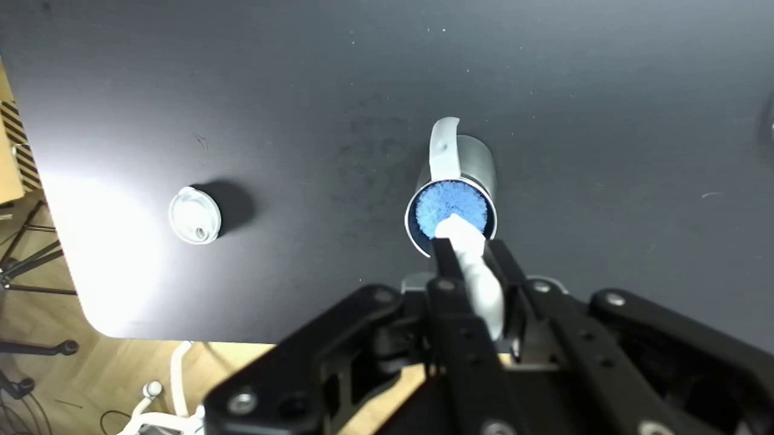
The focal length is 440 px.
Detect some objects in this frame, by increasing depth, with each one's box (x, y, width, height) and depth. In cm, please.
black office chair: [0, 201, 79, 198]; 148.8 cm
cardboard box: [0, 130, 25, 74]; 152.6 cm

